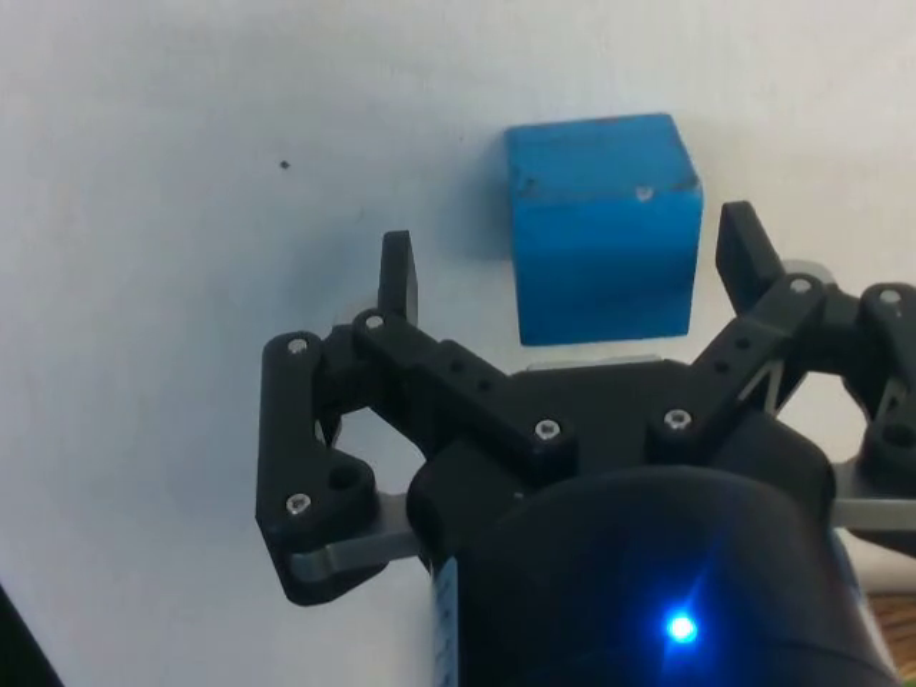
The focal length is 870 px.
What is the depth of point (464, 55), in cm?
25.3
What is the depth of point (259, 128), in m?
0.268
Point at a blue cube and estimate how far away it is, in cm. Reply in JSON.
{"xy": [606, 192], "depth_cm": 23.2}
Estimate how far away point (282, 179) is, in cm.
27.9
